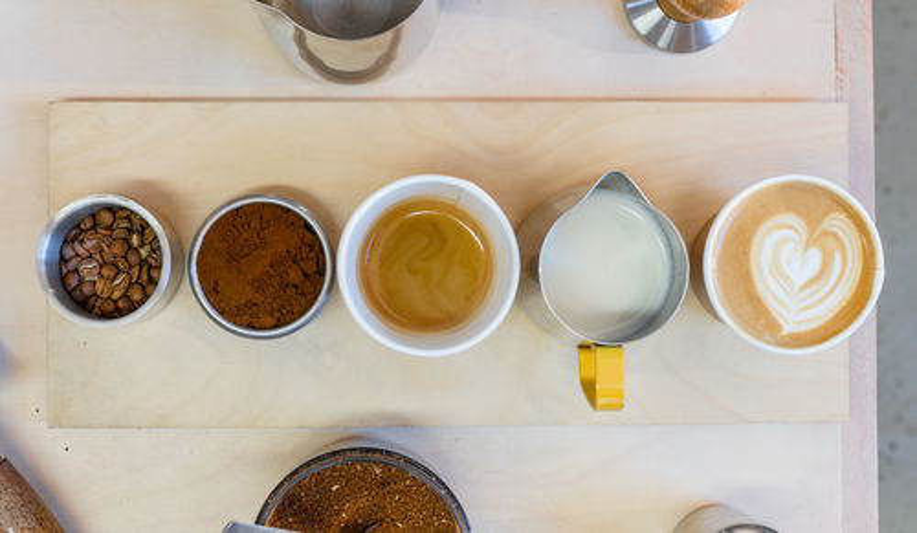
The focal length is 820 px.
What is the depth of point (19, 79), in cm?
39.8
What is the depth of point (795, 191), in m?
0.37
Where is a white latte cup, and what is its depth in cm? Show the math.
Pixel: (791, 262)
Edge pixels: (694, 266), (883, 261)
Size in pixels = √((883 − 694)² + (266 − 261)²) = 189 px
True size ≈ 8.7 cm
Distance from the camera = focal length × true size ÷ size in pixels = 820 × 8.7 ÷ 189 = 37.7 cm
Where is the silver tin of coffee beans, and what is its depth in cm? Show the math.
Pixel: (55, 261)
Edge pixels: (37, 253), (182, 268)
Size in pixels = √((182 − 37)² + (268 − 253)²) = 146 px
True size ≈ 6.5 cm
Distance from the camera = focal length × true size ÷ size in pixels = 820 × 6.5 ÷ 146 = 36.5 cm
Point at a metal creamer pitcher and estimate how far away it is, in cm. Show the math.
Pixel: (593, 273)
Edge pixels: (600, 178), (604, 409)
Size in pixels = √((604 − 600)² + (409 − 178)²) = 231 px
True size ≈ 10.3 cm
Distance from the camera = focal length × true size ÷ size in pixels = 820 × 10.3 ÷ 231 = 36.6 cm
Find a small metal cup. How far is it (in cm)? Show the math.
Pixel: (200, 288)
Edge pixels: (191, 290), (329, 242)
Size in pixels = √((329 − 191)² + (290 − 242)²) = 146 px
True size ≈ 6.4 cm
Distance from the camera = focal length × true size ÷ size in pixels = 820 × 6.4 ÷ 146 = 35.9 cm
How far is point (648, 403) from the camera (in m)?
0.39
